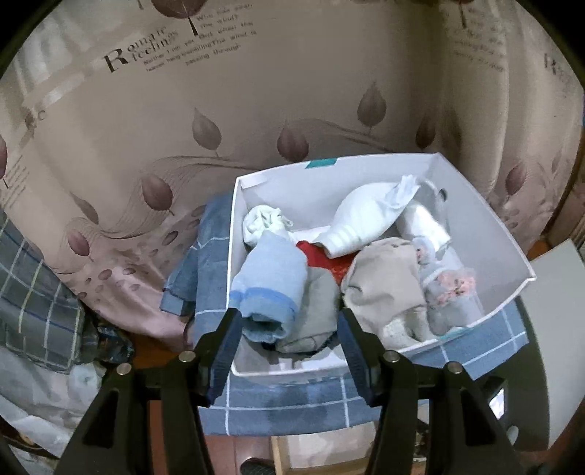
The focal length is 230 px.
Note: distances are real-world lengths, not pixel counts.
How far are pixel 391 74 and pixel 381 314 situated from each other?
0.34 metres

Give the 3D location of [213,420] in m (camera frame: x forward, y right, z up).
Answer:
(0.181, -0.082, -0.179)

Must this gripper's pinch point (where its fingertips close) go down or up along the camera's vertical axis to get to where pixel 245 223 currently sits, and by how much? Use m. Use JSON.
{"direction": "up", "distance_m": 0.066}

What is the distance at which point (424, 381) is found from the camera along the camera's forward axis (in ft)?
0.20

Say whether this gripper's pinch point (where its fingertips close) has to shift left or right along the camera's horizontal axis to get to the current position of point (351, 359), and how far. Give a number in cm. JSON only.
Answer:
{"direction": "right", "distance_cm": 2.7}

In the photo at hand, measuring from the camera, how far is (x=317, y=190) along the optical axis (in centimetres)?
27.8

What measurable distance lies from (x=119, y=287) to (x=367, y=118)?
667 millimetres

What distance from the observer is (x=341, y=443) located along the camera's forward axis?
0.970ft

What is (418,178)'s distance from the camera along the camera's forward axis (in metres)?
0.27

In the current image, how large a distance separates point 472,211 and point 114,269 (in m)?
0.69

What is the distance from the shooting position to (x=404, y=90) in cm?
26.0

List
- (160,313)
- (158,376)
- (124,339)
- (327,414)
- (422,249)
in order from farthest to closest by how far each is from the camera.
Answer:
(124,339) > (160,313) > (422,249) > (327,414) > (158,376)

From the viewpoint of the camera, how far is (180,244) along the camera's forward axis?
18.08 inches

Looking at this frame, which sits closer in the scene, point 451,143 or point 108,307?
point 451,143

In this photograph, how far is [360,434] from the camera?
0.982ft

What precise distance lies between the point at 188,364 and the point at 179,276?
0.41 m

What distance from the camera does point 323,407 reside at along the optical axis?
0.588 feet

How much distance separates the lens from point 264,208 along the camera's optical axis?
259mm

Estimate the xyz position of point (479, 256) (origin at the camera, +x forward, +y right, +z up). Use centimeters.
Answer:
(20.7, 23.6, -0.6)

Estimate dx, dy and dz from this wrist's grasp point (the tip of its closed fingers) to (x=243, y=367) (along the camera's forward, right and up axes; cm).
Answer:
(0.8, -3.1, -4.4)

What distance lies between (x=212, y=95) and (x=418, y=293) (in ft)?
1.21

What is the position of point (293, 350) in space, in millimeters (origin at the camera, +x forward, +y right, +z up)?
(178, 3, -83)

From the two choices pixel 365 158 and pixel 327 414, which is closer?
pixel 327 414

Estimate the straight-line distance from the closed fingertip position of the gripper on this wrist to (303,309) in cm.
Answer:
5.2

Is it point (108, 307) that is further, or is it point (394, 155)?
point (108, 307)

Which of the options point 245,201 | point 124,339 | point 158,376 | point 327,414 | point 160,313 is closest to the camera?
point 158,376
